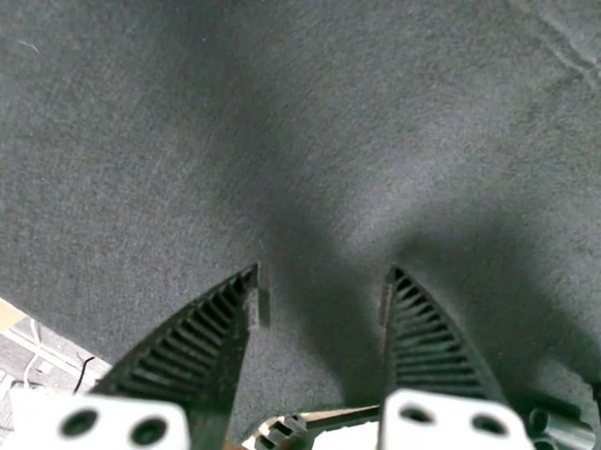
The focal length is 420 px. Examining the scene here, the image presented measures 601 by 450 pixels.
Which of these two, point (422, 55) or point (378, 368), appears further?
point (378, 368)

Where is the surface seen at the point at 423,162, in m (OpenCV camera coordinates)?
(0.062, -0.031, 0.213)

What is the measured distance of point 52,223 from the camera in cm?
23.2

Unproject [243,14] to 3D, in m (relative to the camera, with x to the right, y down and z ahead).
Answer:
(-0.025, -0.095, 0.193)

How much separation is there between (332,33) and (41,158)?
6.27 inches

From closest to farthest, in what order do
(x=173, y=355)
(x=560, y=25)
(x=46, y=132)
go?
(x=173, y=355)
(x=560, y=25)
(x=46, y=132)

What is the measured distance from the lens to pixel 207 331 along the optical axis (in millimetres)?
101

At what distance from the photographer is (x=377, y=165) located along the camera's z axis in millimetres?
214

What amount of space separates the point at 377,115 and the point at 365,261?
78mm

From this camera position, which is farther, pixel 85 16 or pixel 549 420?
pixel 549 420

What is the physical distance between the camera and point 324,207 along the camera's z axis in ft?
0.734

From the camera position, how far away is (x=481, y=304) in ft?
0.789

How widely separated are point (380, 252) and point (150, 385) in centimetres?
16.6

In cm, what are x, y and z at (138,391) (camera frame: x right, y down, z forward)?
(-3.1, 3.2, 8.2)

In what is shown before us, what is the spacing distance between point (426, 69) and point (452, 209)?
0.071 metres

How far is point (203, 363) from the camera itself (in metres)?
0.093

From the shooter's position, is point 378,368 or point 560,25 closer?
point 560,25

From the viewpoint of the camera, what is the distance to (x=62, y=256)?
23.8cm

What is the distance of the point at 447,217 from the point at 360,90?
0.263 feet

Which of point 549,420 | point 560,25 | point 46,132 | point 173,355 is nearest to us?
point 173,355

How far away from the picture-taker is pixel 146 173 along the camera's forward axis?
0.220m

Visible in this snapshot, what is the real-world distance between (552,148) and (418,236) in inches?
3.03

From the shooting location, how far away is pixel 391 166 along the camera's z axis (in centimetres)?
21.4
